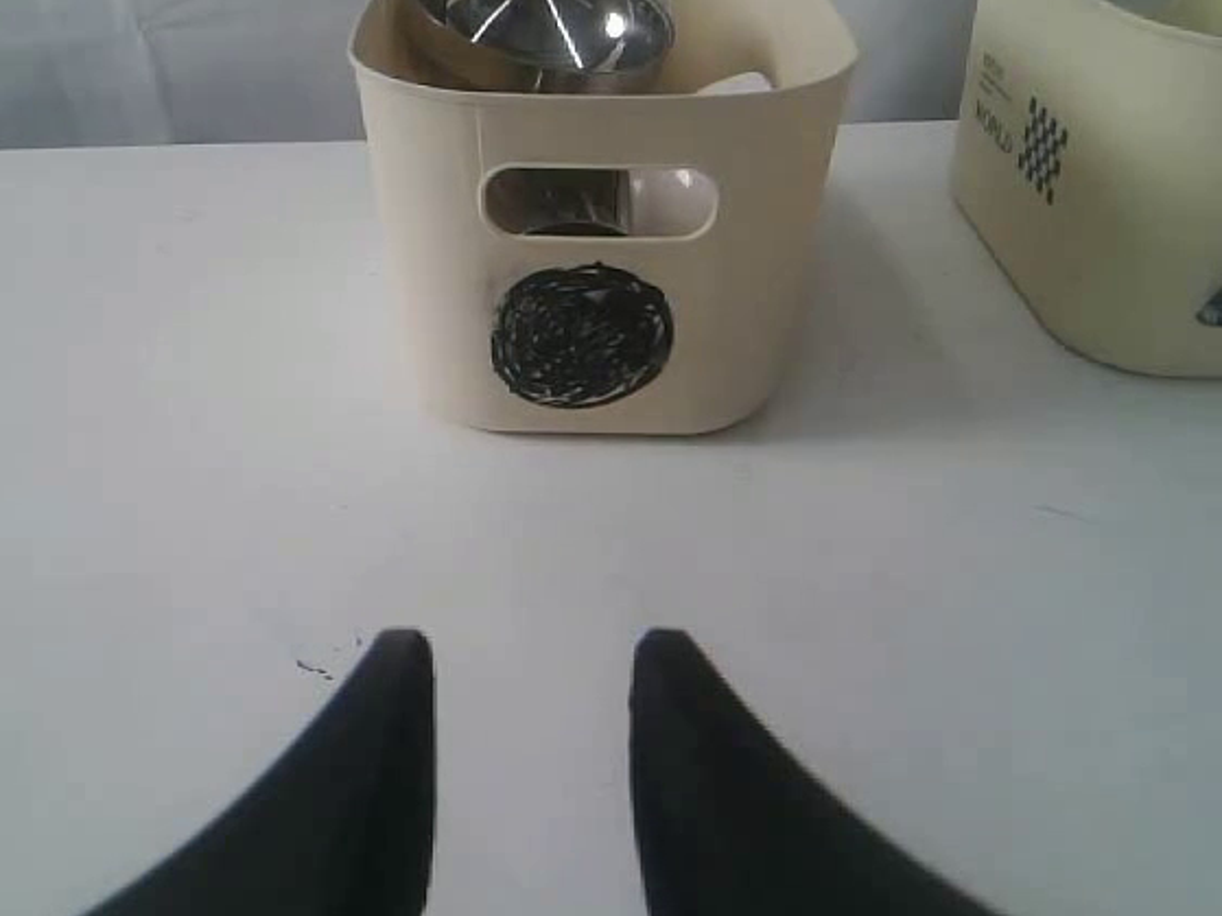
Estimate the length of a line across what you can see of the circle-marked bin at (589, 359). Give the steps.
Actual size ≈ 14.8 cm
Edges: (377, 189), (820, 189)
Size in the image = 820 - 377 = 443 px
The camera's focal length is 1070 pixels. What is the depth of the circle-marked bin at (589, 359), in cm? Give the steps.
Depth = focal length · actual size / size in the image = 1070 · 14.8 / 443 = 35.7 cm
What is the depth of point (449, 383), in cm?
40.9
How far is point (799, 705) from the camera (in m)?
0.316
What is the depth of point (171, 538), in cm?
38.1
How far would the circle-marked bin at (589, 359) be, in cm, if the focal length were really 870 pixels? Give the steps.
Depth = focal length · actual size / size in the image = 870 · 14.8 / 443 = 29.1 cm
